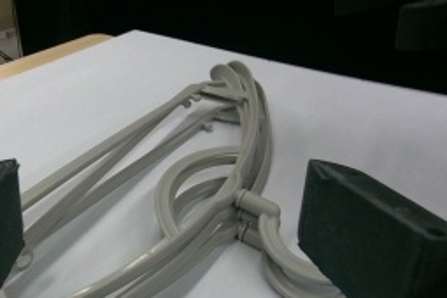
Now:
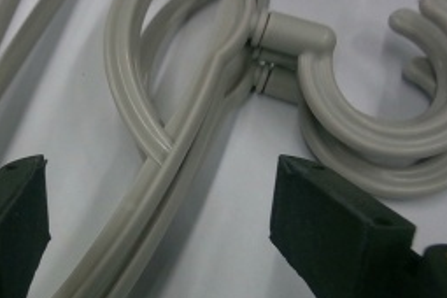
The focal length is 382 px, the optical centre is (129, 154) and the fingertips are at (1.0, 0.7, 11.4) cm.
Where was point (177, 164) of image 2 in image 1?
[180, 246]
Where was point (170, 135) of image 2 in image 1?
[180, 229]
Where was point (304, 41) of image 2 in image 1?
[262, 207]
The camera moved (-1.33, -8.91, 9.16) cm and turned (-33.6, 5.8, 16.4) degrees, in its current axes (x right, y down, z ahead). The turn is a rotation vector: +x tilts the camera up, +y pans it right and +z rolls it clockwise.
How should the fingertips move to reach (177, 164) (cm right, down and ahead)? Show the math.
Same point in image 1: (180, 246)
Lens distortion: small
With the camera's turn undone = (180, 246) rotated by (33.6, -5.8, -16.4) degrees = (133, 4)
Parallax in y = 4 - 164 = -160 px
Pixels from centre = 4 - 154 = -150 px
Depth = (focal length · move down - pixels from centre · move ahead) / parallax = (382 · (-8.91) - (-150) · 9.16) / (-160) = (-3403.62 - (-1374)) / (-160) = -2029.62 / (-160) = 12.7 cm
Right of the camera = (x - centre x) · depth / focal length = (177 - 129) · 12.7 / 382 = 1.6 cm
Down from the camera = (y - centre y) · depth / focal length = (164 - 154) · 12.7 / 382 = 0.3 cm
From the fingertips = (right, down, depth) - fingertips = (1.6, 0.3, 12.7) - (1.0, 0.7, 11.4) = (0.6, -0.4, 1.3) cm
Between the fingers? maybe
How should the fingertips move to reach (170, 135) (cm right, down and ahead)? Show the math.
Same point in image 1: (180, 229)
Lens distortion: small
With the camera's turn undone = (180, 229) rotated by (33.6, -5.8, -16.4) degrees = (129, -14)
Parallax in y = -14 - 135 = -149 px
Pixels from centre = -14 - 154 = -168 px
Depth = (focal length · move down - pixels from centre · move ahead) / parallax = (382 · (-8.91) - (-168) · 9.16) / (-149) = (-3403.62 - (-1538.88)) / (-149) = -1864.74 / (-149) = 12.5 cm
Right of the camera = (x - centre x) · depth / focal length = (170 - 129) · 12.5 / 382 = 1.3 cm
Down from the camera = (y - centre y) · depth / focal length = (135 - 154) · 12.5 / 382 = -0.6 cm
From the fingertips = (right, down, depth) - fingertips = (1.3, -0.6, 12.5) - (1.0, 0.7, 11.4) = (0.3, -1.3, 1.1) cm
Between the fingers? no
